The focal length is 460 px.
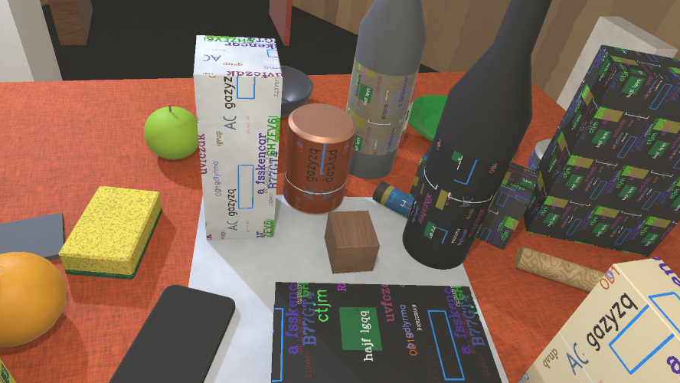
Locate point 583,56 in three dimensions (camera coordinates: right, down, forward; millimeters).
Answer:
(1083, -601, 2064)

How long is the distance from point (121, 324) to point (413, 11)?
41.3cm

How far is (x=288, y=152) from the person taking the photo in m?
0.509

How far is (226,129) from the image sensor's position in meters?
0.408

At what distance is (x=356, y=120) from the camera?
56.3 centimetres

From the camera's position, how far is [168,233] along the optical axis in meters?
0.497

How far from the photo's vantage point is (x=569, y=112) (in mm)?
520

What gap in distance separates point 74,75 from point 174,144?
2.275m

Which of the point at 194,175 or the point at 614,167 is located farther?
the point at 194,175

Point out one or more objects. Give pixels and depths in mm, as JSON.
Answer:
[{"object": "can", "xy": [318, 157], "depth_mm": 487}, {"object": "sponge", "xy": [112, 234], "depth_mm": 448}, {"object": "battery", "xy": [393, 198], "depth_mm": 554}, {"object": "box", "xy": [238, 133], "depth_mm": 413}]

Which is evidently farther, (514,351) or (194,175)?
(194,175)

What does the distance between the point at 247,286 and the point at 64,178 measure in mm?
263

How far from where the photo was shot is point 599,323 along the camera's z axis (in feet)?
1.045

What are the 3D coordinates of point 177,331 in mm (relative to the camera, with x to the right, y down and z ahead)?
(-141, 121, 404)

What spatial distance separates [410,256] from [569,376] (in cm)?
20.3

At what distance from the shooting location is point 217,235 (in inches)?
19.40

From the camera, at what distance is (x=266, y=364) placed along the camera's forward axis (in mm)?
400

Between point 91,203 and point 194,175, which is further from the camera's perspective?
point 194,175
